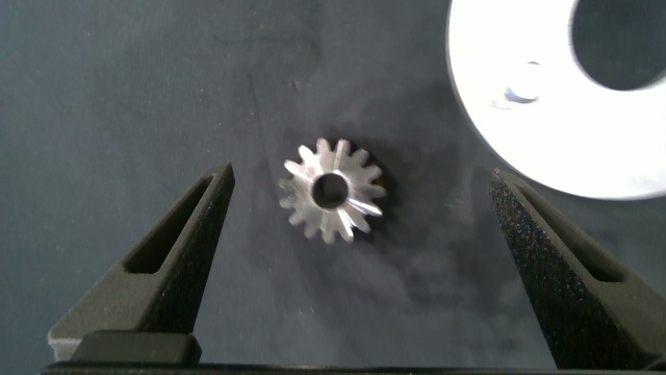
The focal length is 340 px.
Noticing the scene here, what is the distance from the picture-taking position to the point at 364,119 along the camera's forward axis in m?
0.15

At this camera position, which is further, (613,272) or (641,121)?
(641,121)

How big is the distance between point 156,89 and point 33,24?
6.8cm

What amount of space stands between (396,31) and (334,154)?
2.49 inches

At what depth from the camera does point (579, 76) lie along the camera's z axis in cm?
13.5

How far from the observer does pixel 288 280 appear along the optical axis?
168 millimetres

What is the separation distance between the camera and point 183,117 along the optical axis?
6.32 inches

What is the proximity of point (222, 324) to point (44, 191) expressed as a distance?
11.6 centimetres

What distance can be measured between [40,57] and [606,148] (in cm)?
26.3

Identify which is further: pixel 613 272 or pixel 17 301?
pixel 17 301

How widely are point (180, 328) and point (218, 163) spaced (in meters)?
0.10

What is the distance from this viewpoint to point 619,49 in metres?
0.14

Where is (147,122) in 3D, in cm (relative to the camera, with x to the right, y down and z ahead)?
(-9.0, -3.1, 16.3)

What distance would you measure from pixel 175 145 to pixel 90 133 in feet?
0.15

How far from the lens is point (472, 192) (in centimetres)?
15.3

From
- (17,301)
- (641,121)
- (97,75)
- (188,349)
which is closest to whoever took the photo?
(188,349)

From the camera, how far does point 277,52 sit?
15.1cm

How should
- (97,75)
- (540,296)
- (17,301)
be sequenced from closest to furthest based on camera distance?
(540,296) → (97,75) → (17,301)

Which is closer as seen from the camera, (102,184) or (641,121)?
(641,121)

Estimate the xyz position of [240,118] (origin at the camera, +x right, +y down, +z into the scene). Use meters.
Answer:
(-0.043, -0.032, 0.158)

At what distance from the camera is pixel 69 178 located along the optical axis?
0.17 meters

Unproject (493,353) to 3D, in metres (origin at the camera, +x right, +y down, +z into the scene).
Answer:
(0.079, 0.082, 0.164)

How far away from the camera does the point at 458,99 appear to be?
0.480 feet
